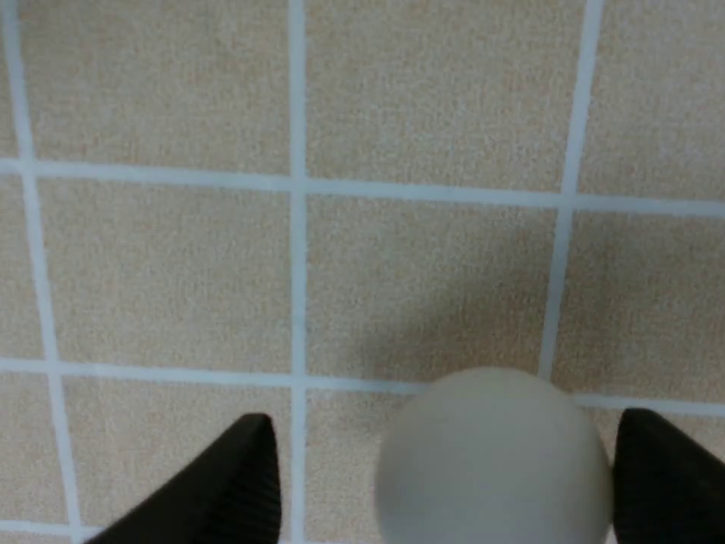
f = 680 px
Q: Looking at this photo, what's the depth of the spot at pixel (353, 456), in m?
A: roughly 0.14 m
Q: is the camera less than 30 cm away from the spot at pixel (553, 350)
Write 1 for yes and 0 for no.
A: 1
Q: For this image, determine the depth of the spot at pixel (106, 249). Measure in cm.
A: roughly 13 cm
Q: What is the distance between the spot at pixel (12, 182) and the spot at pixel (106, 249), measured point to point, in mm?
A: roughly 19 mm
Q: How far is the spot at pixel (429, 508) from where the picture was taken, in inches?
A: roughly 4 in
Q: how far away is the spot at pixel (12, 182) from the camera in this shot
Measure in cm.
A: roughly 13 cm
